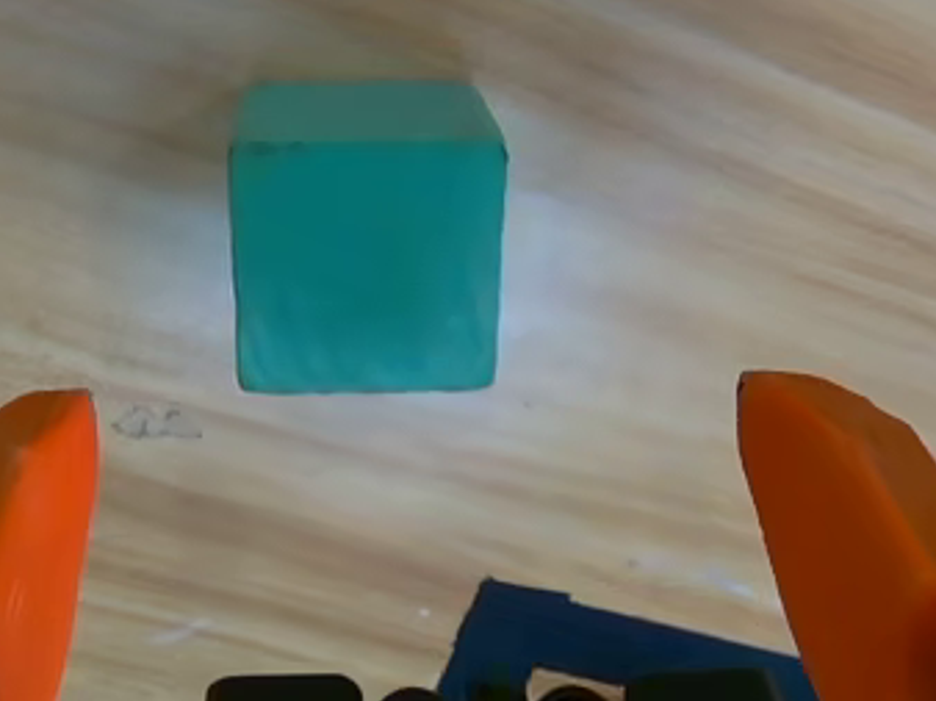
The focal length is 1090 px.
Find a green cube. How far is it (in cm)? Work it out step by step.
Pixel: (369, 187)
Edges: (234, 236), (499, 236)
Size in pixels = 499 - 234 = 265 px
Physical size ~ 3.9 cm
Depth = focal length * physical size / size in pixels = 1090 * 3.9 / 265 = 16.0 cm
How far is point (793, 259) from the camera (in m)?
0.206
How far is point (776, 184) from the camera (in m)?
0.199
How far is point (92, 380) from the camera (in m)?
0.215
